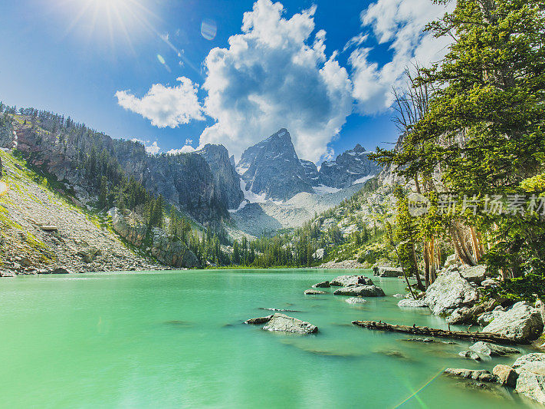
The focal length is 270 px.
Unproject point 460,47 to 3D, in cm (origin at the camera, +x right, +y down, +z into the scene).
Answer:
(789, -656, 1128)

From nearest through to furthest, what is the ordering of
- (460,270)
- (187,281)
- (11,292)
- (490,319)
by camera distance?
(490,319), (460,270), (11,292), (187,281)

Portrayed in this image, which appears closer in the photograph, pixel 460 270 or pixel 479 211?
pixel 479 211

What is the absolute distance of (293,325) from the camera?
14572 millimetres

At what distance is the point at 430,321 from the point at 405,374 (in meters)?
10.4

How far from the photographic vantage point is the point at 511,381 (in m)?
7.27

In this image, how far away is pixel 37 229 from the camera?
6906 cm

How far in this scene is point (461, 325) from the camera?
15.8 m

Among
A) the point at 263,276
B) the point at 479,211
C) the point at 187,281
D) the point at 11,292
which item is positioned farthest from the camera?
the point at 263,276

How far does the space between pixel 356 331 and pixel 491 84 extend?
13.0m

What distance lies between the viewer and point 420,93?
28069mm

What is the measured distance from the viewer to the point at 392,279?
60384 millimetres

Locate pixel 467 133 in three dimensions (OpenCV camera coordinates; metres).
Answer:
(9.02, -3.25, 12.38)

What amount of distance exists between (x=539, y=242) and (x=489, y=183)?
2.46 meters

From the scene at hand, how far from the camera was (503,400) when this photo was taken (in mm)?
6591

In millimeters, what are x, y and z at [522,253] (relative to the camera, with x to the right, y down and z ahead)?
(8991, 1769, 9661)

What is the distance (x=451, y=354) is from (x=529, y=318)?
4820mm

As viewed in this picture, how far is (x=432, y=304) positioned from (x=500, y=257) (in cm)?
1309

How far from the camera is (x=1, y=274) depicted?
47982mm

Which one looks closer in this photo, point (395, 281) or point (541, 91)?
point (541, 91)

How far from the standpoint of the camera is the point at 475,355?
9700mm

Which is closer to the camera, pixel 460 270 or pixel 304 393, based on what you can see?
pixel 304 393

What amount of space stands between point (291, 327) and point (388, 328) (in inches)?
199
